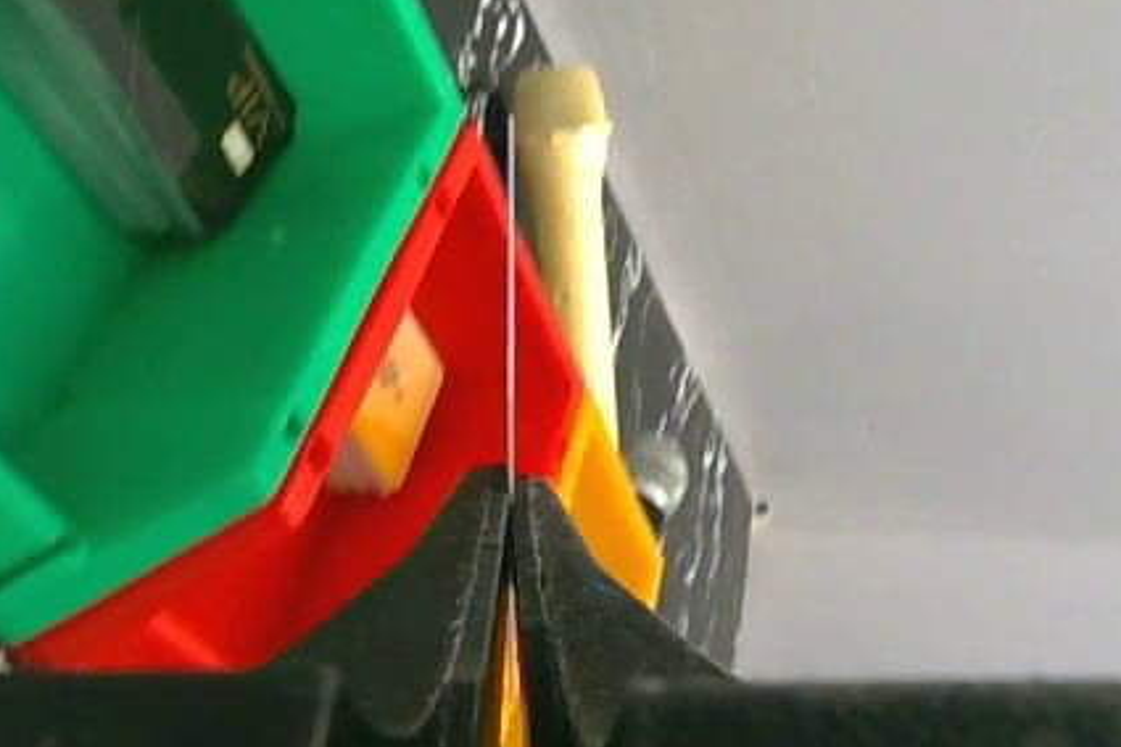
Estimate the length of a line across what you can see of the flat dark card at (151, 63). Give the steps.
Physical span ≈ 6.1 cm
Edge pixels: (51, 144), (230, 1)
Span in pixels = √((230 − 51)² + (144 − 1)²) = 229 px
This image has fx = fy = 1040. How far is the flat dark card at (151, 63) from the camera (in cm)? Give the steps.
Distance = focal length × physical span ÷ span in pixels = 1040 × 6.1 ÷ 229 = 27.7 cm
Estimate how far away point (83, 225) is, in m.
0.27
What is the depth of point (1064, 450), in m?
0.81
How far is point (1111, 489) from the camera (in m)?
0.84
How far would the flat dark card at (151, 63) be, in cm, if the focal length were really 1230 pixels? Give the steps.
Distance = focal length × physical span ÷ span in pixels = 1230 × 6.1 ÷ 229 = 32.8 cm
